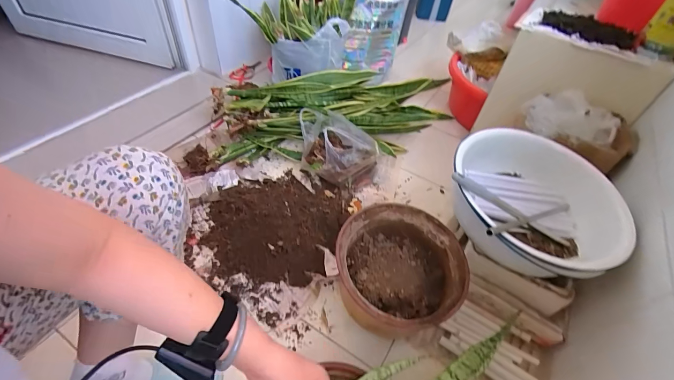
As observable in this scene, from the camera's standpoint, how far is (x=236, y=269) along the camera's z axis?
30.89 inches

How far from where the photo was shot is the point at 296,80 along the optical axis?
117.0 centimetres

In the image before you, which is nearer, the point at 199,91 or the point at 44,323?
the point at 44,323

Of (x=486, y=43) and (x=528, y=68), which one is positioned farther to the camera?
(x=486, y=43)

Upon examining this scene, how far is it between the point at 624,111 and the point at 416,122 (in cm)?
57.8

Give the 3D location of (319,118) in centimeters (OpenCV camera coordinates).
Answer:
(-5.6, -22.2, 100.5)

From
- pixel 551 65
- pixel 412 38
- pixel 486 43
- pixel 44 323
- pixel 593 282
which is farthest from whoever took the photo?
pixel 412 38

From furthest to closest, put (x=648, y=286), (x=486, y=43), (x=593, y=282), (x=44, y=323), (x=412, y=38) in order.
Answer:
1. (x=412, y=38)
2. (x=486, y=43)
3. (x=593, y=282)
4. (x=648, y=286)
5. (x=44, y=323)

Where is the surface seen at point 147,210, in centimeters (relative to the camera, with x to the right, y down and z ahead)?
(-23.2, 2.5, 39.5)

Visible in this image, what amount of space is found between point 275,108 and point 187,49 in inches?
17.93

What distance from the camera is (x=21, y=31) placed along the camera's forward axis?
136.8 centimetres

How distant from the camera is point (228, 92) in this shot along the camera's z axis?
1.069 m

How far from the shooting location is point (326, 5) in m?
1.240

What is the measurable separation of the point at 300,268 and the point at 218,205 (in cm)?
29.9

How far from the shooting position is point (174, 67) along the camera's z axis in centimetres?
131.2

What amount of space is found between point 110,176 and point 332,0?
3.748 feet

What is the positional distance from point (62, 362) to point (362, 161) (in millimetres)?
822

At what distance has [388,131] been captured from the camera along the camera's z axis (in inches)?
45.50

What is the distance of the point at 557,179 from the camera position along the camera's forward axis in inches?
29.70

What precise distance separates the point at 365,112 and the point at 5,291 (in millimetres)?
979

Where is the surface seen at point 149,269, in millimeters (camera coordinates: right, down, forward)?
(-191, 81, 329)

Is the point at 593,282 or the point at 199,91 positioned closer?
the point at 593,282

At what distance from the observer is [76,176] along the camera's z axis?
0.375 metres
